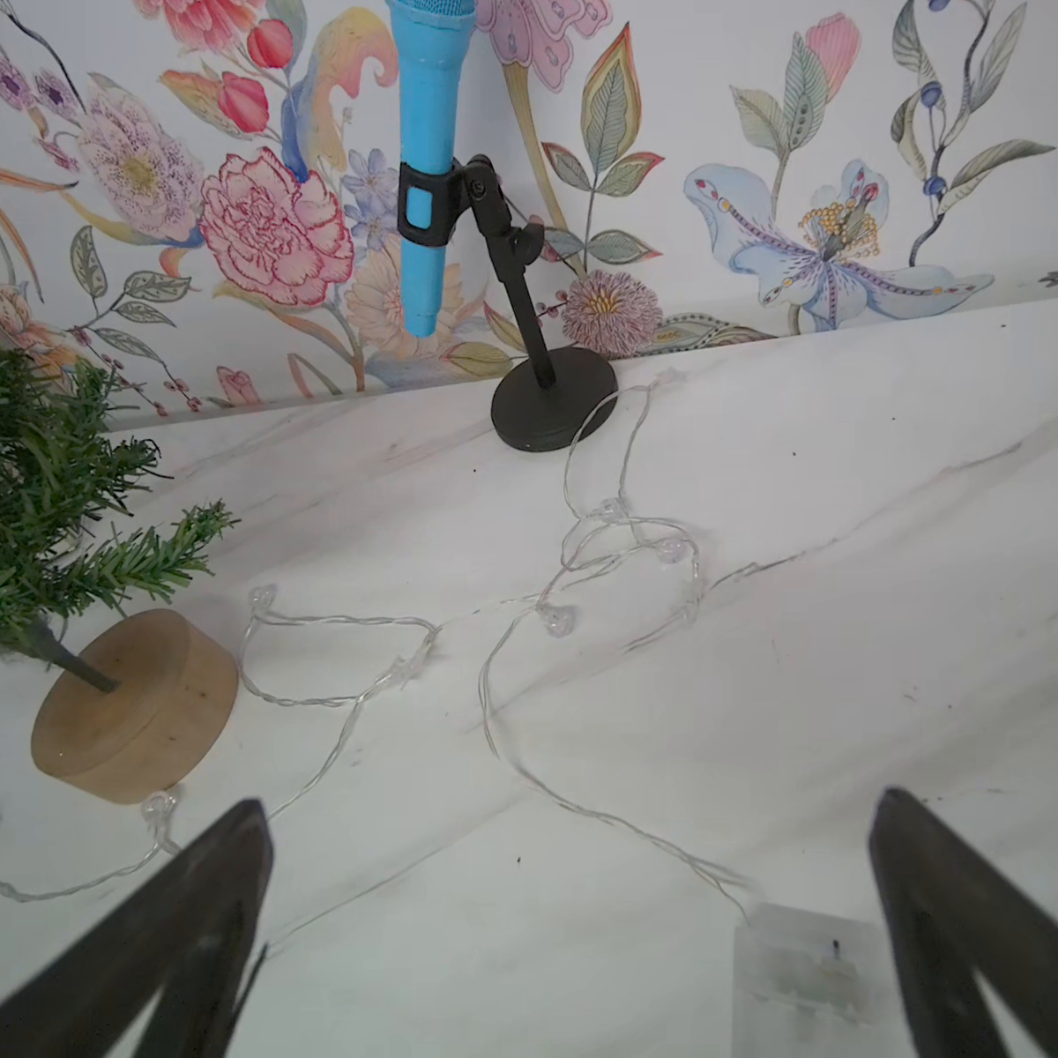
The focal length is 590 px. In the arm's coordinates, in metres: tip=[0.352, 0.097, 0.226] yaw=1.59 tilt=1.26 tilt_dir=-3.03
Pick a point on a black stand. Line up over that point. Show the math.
Black stand: at (560, 383)
Where the gripper would land: (705, 1020)
Error right in the picture ≈ -0.056 m
Error up in the picture ≈ 0.389 m
Picture right, in the arm's axes = (cos(yaw), sin(yaw)) = (cos(1.59), sin(1.59)) = (-0.019, 1.000)
Picture up, in the arm's axes = (-sin(yaw), cos(yaw)) = (-1.000, -0.019)
Move = error right × picture right + error up × picture up = -0.056 × (-0.019, 1.000) + 0.389 × (-1.000, -0.019) = (-0.388, -0.063) m
Goal = tip + move = (0.352, 0.097) + (-0.388, -0.063) = (-0.036, 0.034) m
Distance to move = √((-0.388)² + (-0.063)²) = 0.393 m
Lined up to begin with (within 0.02 m)? 0.393 ≥ 0.02, so no
